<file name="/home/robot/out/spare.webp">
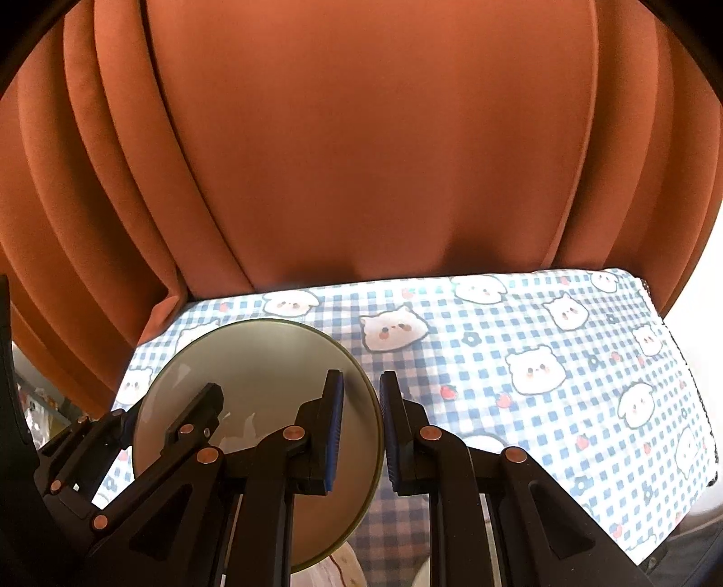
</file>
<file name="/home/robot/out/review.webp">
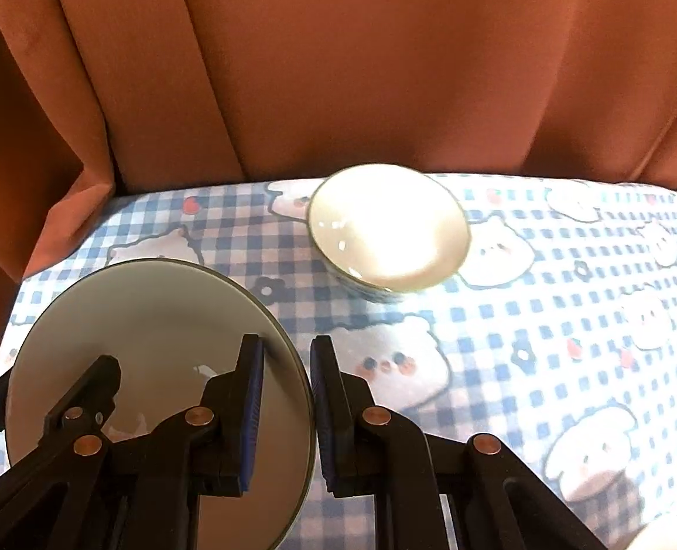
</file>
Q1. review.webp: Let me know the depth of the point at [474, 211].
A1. From the lens, the point at [474, 211] is about 14.6 in away.

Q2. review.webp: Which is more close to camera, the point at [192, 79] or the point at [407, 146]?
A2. Depth-wise, of the point at [192, 79] and the point at [407, 146], the nearer is the point at [192, 79].

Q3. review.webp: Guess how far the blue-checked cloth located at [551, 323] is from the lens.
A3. In camera coordinates, the blue-checked cloth located at [551, 323] has a depth of 11.8 in.

